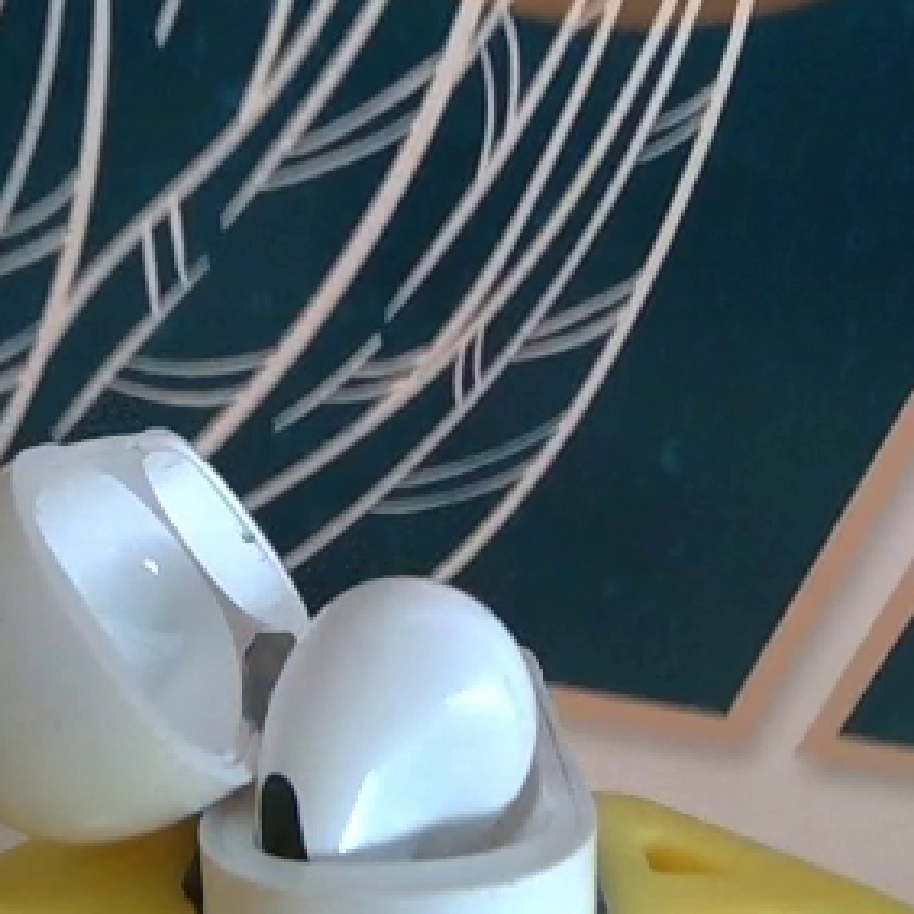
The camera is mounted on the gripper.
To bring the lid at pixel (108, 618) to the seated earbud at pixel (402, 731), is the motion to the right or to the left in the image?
right
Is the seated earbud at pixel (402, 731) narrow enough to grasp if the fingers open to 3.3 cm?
Yes.
